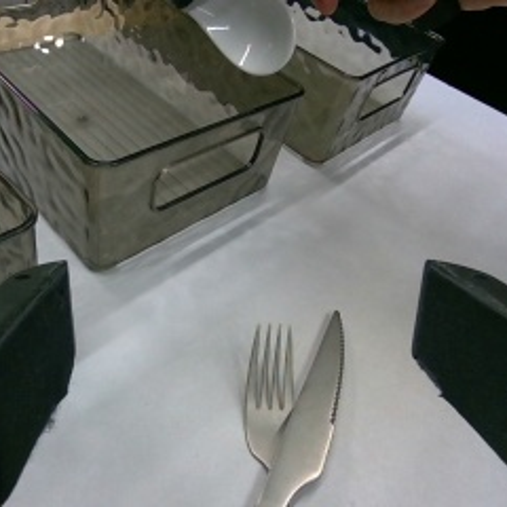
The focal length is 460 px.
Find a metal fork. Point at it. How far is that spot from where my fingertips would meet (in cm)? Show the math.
Where the fingertips would meet: at (248, 284), depth ≈ 11.4 cm
Metal fork: at (269, 396), depth ≈ 22.4 cm
Ahead = object depth - fingertip depth = 22.4 - 11.4 = 11.0 cm
Right of the fingertips ≈ 2.0 cm
Down from the fingertips ≈ 6.2 cm
Distance = sqrt(ahead^2 + right^2 + down^2) = sqrt(11.0^2 + 2.0^2 + 6.2^2) = 12.8 cm
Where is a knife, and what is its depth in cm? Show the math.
Position in the image: (303, 444)
Edge pixels: (294, 407), (334, 421)
Apparent span = sqrt((334 - 294)^2 + (421 - 407)^2) = 42 px
Real span ≈ 1.9 cm
Distance = focal length * real span / apparent span = 460 * 1.9 / 42 = 20.8 cm
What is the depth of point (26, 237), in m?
0.172
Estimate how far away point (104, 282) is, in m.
0.251
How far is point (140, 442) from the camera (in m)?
0.198
